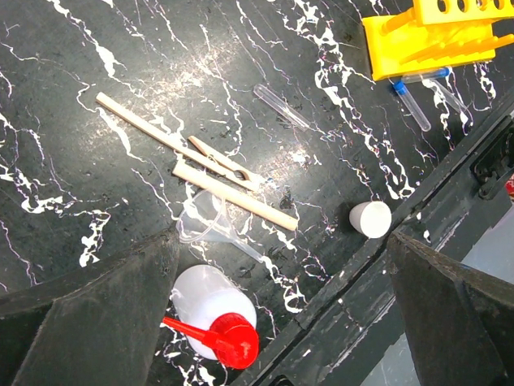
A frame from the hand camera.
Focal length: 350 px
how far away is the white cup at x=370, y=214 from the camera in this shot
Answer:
Around 423 mm
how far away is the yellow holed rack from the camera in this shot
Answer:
Around 462 mm
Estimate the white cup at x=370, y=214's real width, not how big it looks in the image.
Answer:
Around 49 mm
